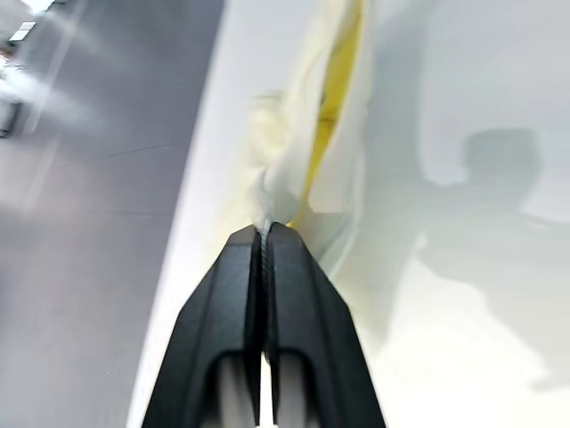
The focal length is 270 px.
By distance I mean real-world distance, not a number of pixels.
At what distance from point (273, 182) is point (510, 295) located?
0.689 feet

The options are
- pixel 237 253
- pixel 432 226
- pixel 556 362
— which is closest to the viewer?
pixel 237 253

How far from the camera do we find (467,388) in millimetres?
202

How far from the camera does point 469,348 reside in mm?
207

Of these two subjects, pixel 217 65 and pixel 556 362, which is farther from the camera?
pixel 217 65

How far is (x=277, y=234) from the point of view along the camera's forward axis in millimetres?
79

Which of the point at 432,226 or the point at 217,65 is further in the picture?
the point at 217,65

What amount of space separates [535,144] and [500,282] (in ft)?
0.374

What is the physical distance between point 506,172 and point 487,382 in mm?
163

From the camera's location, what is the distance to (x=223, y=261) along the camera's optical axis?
7.1 centimetres

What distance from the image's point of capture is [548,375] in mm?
178

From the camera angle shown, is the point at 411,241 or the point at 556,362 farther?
the point at 411,241

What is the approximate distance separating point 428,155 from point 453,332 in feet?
0.522

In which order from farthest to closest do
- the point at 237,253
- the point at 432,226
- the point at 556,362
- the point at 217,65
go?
the point at 217,65
the point at 432,226
the point at 556,362
the point at 237,253

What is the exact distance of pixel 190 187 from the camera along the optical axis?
0.483 meters

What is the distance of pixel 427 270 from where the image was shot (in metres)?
0.237

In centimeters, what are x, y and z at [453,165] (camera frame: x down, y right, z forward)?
(-5.6, 15.3, 24.6)

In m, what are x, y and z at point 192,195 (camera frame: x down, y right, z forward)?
(-0.055, -0.162, 0.473)

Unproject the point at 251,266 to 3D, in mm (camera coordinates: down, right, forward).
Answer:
(10, -9, 70)

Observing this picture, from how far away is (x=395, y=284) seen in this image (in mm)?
249

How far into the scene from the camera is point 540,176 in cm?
20.8

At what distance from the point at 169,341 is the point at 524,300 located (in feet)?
0.795

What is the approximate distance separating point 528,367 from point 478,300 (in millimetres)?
51
